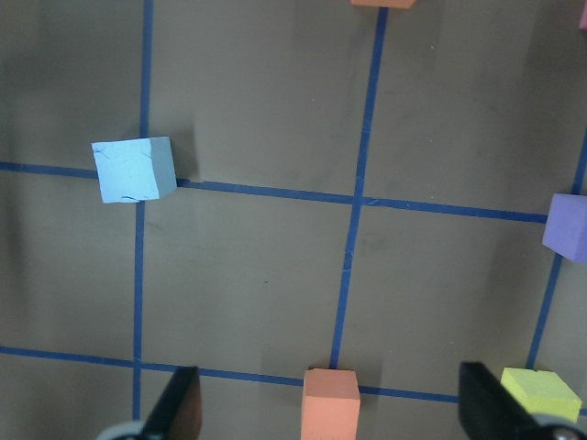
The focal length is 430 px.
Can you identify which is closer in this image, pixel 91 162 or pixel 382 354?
pixel 91 162

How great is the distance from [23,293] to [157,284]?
167 millimetres

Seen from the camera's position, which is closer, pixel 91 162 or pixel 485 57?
pixel 485 57

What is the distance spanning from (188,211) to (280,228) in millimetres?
106

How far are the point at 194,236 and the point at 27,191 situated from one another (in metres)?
0.199

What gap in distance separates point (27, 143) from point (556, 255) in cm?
60.6

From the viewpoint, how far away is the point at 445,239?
0.480m

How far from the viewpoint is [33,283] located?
51.3 centimetres

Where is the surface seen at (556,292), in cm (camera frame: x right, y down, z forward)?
(30.0, 8.4, 48.9)

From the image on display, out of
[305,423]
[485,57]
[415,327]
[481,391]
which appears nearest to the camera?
[481,391]

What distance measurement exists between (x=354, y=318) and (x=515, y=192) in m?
0.229

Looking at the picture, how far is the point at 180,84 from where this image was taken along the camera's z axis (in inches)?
17.90

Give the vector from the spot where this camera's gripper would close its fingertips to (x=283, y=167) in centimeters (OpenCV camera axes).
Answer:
(-2.4, -11.6, 30.9)

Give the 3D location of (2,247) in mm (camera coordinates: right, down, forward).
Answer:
(-348, 32, 504)

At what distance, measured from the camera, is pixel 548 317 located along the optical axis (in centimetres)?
49.6

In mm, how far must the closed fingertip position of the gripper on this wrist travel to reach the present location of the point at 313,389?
345

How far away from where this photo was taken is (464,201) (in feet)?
1.541

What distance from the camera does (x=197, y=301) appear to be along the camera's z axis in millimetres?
509

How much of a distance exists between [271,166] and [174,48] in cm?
15.9

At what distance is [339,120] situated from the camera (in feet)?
1.494

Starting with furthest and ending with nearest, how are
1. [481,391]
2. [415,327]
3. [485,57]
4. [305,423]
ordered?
[415,327] > [305,423] > [485,57] > [481,391]

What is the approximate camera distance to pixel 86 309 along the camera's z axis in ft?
1.698

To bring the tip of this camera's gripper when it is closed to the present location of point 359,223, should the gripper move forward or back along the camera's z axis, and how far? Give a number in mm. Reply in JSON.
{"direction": "forward", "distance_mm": 320}

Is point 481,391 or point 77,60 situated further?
point 77,60

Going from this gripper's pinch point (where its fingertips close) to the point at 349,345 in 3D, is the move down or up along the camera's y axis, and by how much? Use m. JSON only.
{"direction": "down", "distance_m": 0.093}

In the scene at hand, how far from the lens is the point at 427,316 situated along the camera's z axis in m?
0.502

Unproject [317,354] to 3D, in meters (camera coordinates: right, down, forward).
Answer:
(0.027, 0.163, 0.518)
